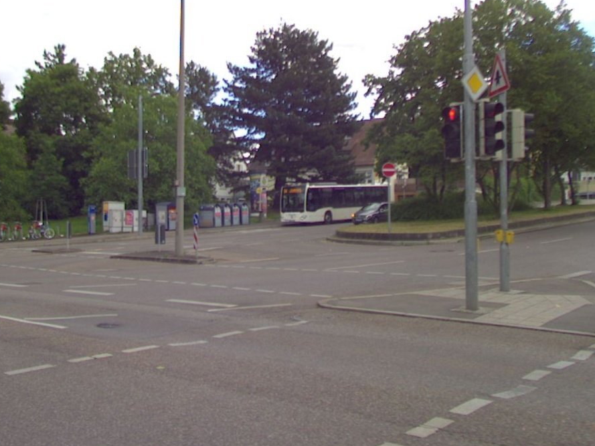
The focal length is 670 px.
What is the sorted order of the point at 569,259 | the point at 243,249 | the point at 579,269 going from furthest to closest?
the point at 243,249
the point at 569,259
the point at 579,269

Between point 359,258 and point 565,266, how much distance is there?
19.5 ft

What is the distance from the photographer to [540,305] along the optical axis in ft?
33.2

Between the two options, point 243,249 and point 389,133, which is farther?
point 389,133

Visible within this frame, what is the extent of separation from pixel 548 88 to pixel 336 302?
80.9ft

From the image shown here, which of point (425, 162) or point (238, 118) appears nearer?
point (425, 162)

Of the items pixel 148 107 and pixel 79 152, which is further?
pixel 79 152

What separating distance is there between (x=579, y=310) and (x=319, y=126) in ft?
172

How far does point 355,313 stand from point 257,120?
50797mm

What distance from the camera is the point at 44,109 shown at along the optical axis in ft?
190

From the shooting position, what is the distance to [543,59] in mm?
37041

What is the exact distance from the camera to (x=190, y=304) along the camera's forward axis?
10.8 metres

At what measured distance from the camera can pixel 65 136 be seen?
5536 cm

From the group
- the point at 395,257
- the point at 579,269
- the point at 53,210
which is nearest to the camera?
the point at 579,269

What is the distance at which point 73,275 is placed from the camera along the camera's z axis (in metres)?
16.3

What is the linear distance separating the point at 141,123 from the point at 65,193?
13.7m

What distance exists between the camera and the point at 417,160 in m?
34.8

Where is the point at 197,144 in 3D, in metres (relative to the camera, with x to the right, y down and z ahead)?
(-7.40, -5.64, 48.39)

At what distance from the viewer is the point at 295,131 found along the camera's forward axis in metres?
62.7

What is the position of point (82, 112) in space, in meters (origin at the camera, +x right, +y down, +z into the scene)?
(-19.22, -9.62, 57.76)

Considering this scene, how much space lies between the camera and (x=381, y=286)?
12642 millimetres

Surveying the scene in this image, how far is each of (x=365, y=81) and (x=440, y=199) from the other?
8.19 m

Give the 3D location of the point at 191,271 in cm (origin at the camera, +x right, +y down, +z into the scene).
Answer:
(-275, 121, 1698)
